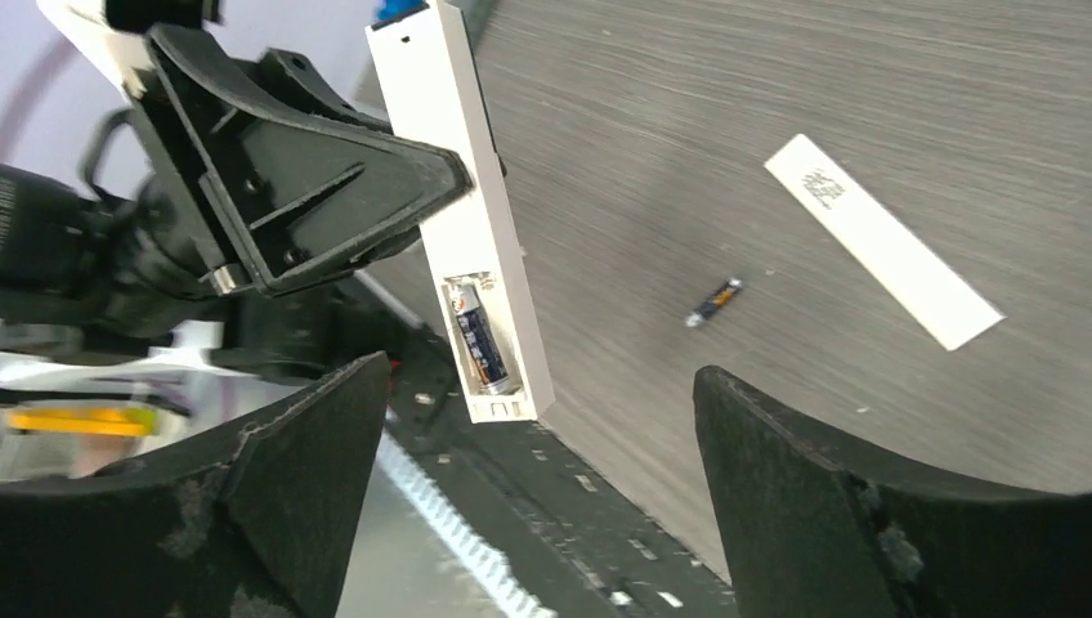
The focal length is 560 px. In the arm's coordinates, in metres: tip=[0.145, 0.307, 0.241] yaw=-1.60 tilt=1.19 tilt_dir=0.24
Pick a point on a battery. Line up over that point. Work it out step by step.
Battery: pixel (471, 318)
Going straight down, the gripper lands at: (754, 412)
Gap right in the image: about -0.050 m
Gap up in the image: about 0.027 m
Image right, in the arm's axes = (cos(yaw), sin(yaw)) = (cos(-1.60), sin(-1.60)) = (-0.029, -1.000)
Image up, in the arm's axes = (-sin(yaw), cos(yaw)) = (1.000, -0.029)
Move = gap right * image right + gap up * image up = -0.050 * (-0.029, -1.000) + 0.027 * (1.000, -0.029) = (0.028, 0.049) m
Target = tip + move = (0.145, 0.307) + (0.028, 0.049) = (0.173, 0.356) m
Distance to move = sqrt(0.028^2 + 0.049^2) = 0.056 m
Lined up to begin with (within 0.02 m)? 0.056 >= 0.02, so no
